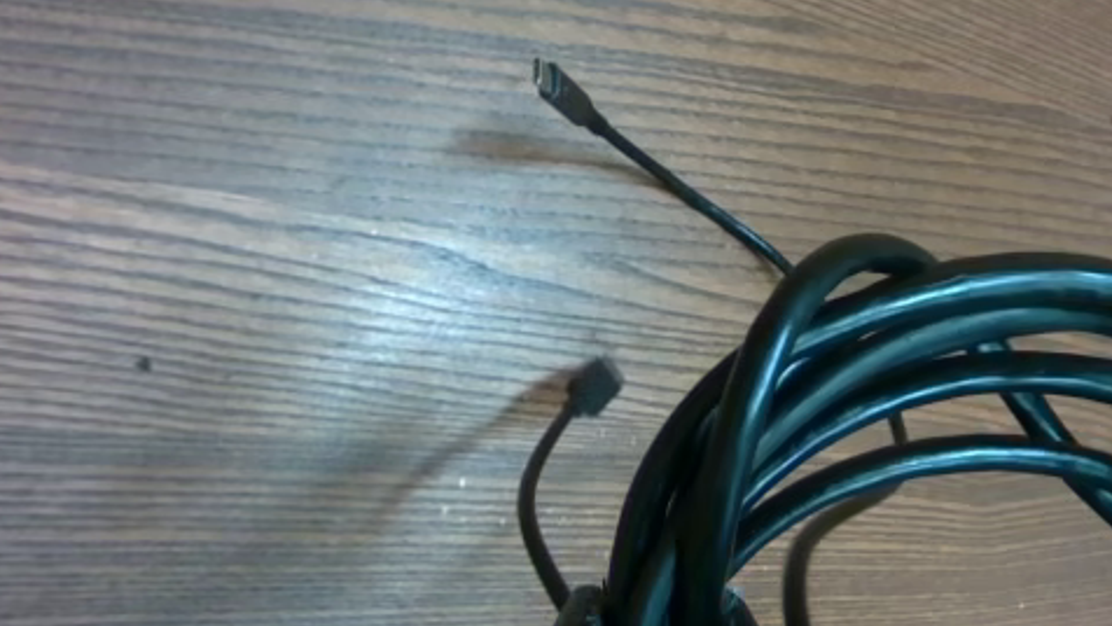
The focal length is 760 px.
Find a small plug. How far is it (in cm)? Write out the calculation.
Position in the image: (594, 384)
Edge pixels: (572, 408), (615, 365)
Size in the image = sqrt((615 - 572)**2 + (408 - 365)**2) = 61 px
Real size ~ 2.3 cm
Distance = focal length * real size / size in the image = 760 * 2.3 / 61 = 28.7 cm
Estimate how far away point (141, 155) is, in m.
0.219
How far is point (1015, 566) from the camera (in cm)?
37.7
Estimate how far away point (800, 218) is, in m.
0.326
